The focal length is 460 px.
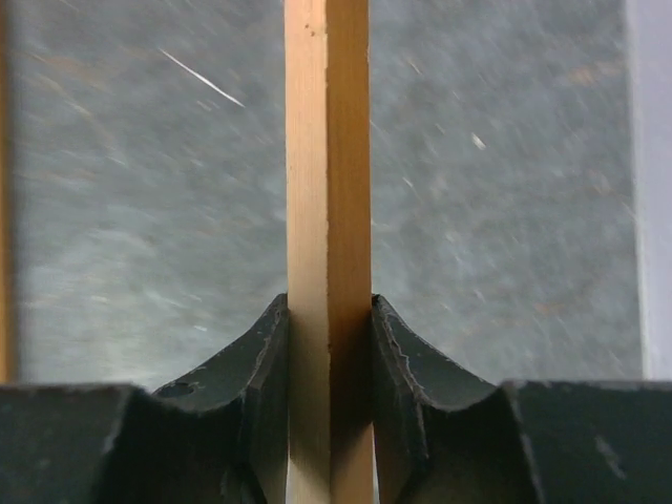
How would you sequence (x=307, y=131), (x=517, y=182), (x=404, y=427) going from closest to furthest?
(x=404, y=427) < (x=307, y=131) < (x=517, y=182)

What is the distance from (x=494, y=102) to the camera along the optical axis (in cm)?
38.8

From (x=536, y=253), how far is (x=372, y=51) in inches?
8.75

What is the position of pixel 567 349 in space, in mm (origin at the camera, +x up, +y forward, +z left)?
(-87, 405, -208)

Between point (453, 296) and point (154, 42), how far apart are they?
31.5 centimetres

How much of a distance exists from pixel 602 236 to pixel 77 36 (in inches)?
18.30

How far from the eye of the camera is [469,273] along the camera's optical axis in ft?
1.28

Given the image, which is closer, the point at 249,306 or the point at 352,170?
the point at 352,170

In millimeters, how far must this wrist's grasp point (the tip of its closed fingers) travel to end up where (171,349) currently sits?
251

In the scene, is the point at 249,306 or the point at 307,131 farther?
the point at 249,306

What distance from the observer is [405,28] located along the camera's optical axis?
37.5cm

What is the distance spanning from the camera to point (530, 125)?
1.290 feet

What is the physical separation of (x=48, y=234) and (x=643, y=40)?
52.7 centimetres

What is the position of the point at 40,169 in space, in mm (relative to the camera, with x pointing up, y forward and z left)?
(62, 340, 223)

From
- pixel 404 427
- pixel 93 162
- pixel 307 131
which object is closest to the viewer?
pixel 404 427

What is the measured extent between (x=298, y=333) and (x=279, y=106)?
0.930ft

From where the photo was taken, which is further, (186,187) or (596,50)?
(596,50)

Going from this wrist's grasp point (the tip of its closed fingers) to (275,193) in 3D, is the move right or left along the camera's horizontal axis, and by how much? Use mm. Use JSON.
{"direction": "left", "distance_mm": 47}

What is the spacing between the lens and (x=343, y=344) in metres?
0.12

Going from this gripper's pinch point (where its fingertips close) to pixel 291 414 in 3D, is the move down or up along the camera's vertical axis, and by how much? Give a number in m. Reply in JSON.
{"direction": "down", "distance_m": 0.024}

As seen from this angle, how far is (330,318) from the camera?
0.11 m

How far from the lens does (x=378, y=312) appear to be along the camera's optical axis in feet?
0.40

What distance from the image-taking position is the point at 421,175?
15.00 inches

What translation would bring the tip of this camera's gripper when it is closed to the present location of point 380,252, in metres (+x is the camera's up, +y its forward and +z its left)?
(0.017, 0.228, -0.038)

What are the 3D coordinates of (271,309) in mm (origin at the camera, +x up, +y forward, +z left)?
(-16, 126, 18)

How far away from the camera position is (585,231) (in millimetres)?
404

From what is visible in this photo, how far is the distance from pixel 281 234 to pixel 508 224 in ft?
0.64
